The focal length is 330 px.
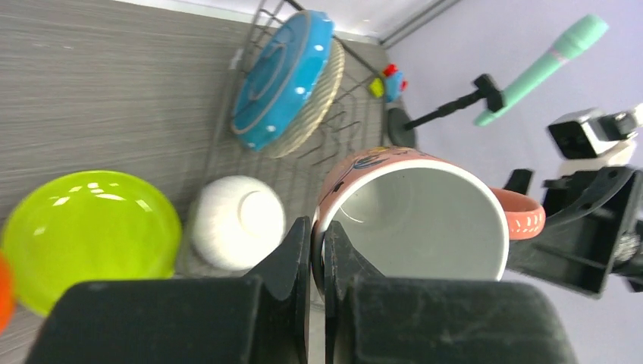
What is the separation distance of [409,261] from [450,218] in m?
0.04

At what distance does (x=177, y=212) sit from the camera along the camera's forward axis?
40.1 cm

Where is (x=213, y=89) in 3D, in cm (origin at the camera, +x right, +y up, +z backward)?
(-15.8, 13.6, -47.9)

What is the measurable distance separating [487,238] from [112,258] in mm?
357

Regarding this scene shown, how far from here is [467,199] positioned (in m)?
0.15

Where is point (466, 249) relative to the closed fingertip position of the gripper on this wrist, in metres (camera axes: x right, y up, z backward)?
(0.073, -0.013, -0.007)

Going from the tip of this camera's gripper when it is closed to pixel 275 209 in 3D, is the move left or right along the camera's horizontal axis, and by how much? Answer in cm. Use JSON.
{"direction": "left", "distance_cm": 5.1}

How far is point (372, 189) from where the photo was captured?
0.22 meters

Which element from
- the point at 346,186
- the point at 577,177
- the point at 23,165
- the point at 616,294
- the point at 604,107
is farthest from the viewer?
the point at 616,294

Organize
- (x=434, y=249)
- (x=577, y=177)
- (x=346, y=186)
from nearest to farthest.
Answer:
(x=346, y=186) < (x=434, y=249) < (x=577, y=177)

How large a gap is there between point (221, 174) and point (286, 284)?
401mm

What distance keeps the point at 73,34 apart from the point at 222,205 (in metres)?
0.27

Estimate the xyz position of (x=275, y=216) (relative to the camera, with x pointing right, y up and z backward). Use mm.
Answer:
(-54, -39, -385)

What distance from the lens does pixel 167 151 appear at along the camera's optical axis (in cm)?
41.2

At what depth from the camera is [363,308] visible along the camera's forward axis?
36 mm

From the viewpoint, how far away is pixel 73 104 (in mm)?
357

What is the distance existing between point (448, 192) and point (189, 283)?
14.9cm

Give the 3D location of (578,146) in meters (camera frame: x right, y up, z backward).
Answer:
(0.243, 0.034, -0.305)

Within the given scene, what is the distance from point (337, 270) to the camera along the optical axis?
0.08 meters

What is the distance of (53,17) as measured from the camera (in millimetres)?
367

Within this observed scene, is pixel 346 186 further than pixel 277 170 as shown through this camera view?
No

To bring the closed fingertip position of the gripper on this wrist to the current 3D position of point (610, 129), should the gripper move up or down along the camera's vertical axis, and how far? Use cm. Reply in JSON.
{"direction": "up", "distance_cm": 6.6}

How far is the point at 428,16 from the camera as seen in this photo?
776mm

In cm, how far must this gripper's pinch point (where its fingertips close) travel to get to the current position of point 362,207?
7.8

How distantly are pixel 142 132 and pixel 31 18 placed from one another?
158 millimetres

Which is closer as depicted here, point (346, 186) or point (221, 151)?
point (346, 186)

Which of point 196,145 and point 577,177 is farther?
point 196,145
